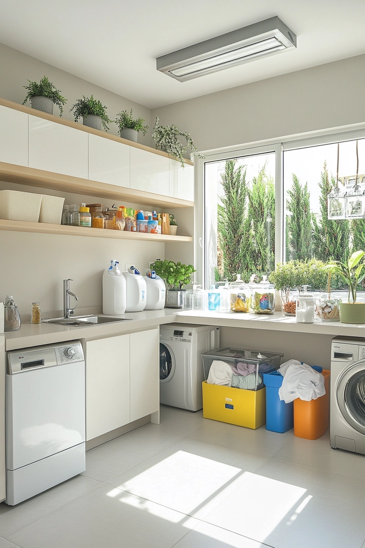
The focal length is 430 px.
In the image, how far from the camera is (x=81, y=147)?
313 cm

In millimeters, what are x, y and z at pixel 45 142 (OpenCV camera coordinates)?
(-909, -875, 2865)

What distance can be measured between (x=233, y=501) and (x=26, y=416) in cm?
119

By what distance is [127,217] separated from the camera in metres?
3.66

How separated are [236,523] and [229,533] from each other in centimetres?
8

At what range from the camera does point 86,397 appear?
2.75 metres

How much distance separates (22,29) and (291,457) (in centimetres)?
333

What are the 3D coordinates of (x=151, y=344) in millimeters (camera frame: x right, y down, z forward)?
(-236, 545, 3318)

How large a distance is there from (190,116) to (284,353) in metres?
2.43

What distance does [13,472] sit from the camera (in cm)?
223

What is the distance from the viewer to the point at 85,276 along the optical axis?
3.62m

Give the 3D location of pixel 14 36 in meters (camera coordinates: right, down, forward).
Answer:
(-1.15, -1.62, 2.95)

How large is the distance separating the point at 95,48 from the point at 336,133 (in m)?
2.00

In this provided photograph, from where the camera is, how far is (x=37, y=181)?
2.97m

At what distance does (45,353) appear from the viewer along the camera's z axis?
95.7 inches

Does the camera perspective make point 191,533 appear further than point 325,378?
No

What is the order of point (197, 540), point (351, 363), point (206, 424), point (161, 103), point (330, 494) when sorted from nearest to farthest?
point (197, 540)
point (330, 494)
point (351, 363)
point (206, 424)
point (161, 103)

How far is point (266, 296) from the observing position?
355 cm

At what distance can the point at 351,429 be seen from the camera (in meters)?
2.85

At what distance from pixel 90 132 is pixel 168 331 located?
172 centimetres

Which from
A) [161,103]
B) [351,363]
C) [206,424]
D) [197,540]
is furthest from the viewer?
[161,103]

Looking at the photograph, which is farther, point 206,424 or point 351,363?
point 206,424

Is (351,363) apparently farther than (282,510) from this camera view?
Yes
